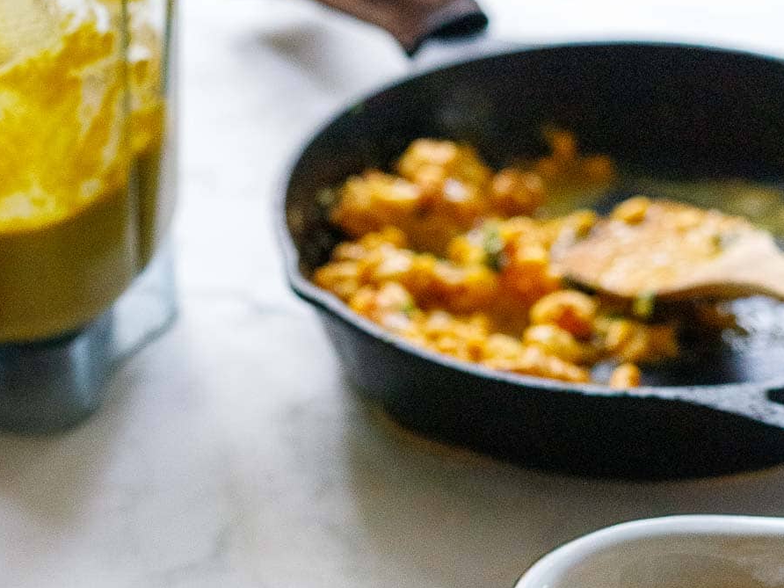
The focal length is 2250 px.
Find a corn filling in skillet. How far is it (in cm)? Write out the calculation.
Location: (490, 264)
Edge pixels: (332, 204), (722, 327)
Span in pixels = sqrt((722 - 332)**2 + (327 - 204)**2) = 409 px
True span ~ 15.3 cm
Depth = focal length * true span / span in pixels = 2250 * 15.3 / 409 = 84.2 cm
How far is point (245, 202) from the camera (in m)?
0.95
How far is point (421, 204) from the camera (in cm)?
86.9
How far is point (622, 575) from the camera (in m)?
0.66
